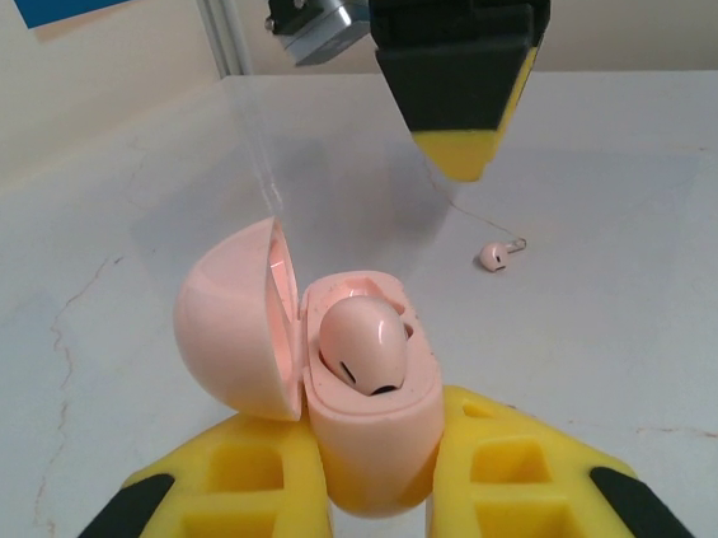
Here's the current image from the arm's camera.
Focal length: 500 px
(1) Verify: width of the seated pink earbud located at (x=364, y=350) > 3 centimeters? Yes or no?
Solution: No.
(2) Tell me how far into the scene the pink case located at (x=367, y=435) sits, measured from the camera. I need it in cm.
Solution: 7 centimeters.
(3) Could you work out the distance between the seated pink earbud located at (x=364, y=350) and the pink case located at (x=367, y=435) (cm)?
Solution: 1 centimeter.
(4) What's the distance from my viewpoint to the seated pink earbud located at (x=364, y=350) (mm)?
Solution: 69 millimeters.
